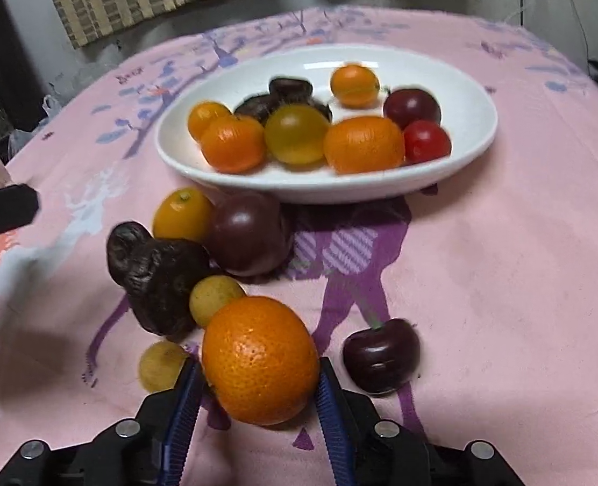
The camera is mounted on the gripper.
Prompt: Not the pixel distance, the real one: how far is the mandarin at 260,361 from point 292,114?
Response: 15 cm

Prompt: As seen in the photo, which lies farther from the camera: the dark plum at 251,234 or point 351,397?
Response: the dark plum at 251,234

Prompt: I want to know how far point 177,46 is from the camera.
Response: 57 cm

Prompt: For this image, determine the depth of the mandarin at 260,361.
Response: 9 cm

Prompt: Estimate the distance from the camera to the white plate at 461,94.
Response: 23 cm

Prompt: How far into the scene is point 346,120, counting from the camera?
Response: 17 cm

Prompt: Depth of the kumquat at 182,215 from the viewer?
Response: 15 cm

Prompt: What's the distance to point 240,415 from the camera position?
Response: 9 cm

